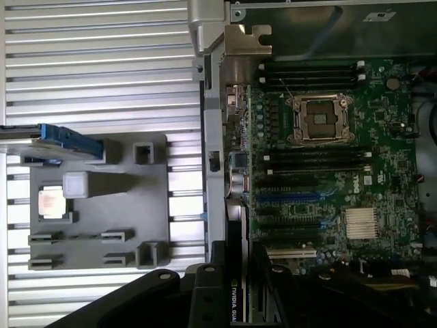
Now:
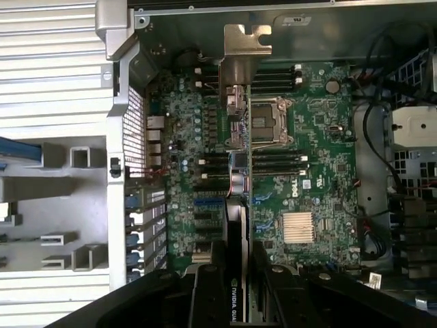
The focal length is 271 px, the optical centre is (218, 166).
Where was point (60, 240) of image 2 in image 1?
[121, 237]
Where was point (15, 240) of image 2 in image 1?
[73, 237]
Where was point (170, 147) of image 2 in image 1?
[233, 143]
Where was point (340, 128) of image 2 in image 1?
[402, 125]
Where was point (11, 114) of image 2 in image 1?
[66, 110]
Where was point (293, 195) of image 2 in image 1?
[355, 191]
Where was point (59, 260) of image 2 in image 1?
[119, 258]
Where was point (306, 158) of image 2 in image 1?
[370, 154]
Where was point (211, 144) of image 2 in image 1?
[273, 140]
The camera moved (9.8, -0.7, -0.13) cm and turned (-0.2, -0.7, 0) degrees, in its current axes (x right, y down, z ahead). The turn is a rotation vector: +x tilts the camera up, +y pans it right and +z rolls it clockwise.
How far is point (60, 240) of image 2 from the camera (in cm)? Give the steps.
Same point in image 1: (121, 237)
Lens distortion: small
Corrected for the turn = (121, 237) rotated by (0.2, 0.7, 0) degrees = (125, 236)
Parallax in x = 125 - 60 = 65 px
Pixels from centre = 125 - 218 = -93 px
Depth = (focal length * move right - pixels from centre * move ahead) / parallax = (271 * 9.8 - (-93) * (-0.13)) / 65 = (2655.8 - 12.09) / 65 = 2643.71 / 65 = 40.7 cm
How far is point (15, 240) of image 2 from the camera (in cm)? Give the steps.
Same point in image 1: (73, 237)
Lens distortion: small
Corrected for the turn = (73, 237) rotated by (0.2, 0.7, 0) degrees = (77, 236)
Parallax in x = 77 - 15 = 62 px
Pixels from centre = 77 - 218 = -141 px
Depth = (focal length * move right - pixels from centre * move ahead) / parallax = (271 * 9.8 - (-141) * (-0.13)) / 62 = (2655.8 - 18.33) / 62 = 2637.47 / 62 = 42.5 cm
